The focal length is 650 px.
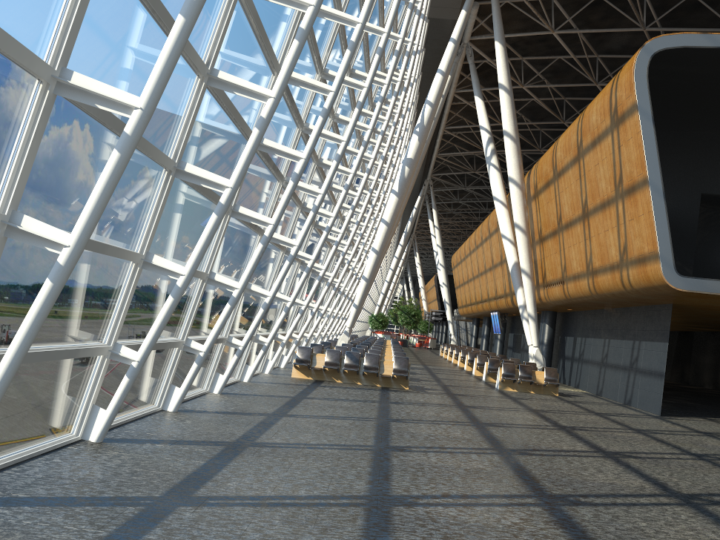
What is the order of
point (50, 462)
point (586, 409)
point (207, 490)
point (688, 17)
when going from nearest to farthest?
point (207, 490) < point (50, 462) < point (586, 409) < point (688, 17)

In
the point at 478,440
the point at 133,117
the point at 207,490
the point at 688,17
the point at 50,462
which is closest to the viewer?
the point at 133,117

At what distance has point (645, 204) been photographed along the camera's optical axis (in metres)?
14.5

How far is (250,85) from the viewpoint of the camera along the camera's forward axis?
7686mm

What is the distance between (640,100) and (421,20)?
9230 millimetres

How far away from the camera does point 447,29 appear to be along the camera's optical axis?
1104 inches

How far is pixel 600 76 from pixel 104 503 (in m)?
41.2

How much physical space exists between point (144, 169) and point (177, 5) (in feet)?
5.36

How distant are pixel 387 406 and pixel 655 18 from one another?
2726 centimetres

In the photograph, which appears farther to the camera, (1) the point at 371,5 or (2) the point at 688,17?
(2) the point at 688,17

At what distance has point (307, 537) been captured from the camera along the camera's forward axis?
4.83 meters

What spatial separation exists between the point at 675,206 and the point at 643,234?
20.4 feet

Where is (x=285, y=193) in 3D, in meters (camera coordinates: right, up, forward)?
(-1.15, 1.17, 10.27)

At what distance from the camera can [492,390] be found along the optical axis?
20.2 meters

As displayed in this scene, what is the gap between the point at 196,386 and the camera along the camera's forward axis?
1212cm

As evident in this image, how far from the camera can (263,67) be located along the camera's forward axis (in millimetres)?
9800

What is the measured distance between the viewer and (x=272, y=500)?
5732 millimetres

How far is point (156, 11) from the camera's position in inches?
240

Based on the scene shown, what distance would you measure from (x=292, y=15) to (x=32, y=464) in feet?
24.3

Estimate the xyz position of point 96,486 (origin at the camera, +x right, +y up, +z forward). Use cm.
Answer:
(-234, -191, 562)

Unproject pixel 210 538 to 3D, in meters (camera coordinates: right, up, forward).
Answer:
(-1.09, -1.96, 4.61)

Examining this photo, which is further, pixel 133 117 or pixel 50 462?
pixel 50 462

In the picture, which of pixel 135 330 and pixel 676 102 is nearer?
pixel 135 330
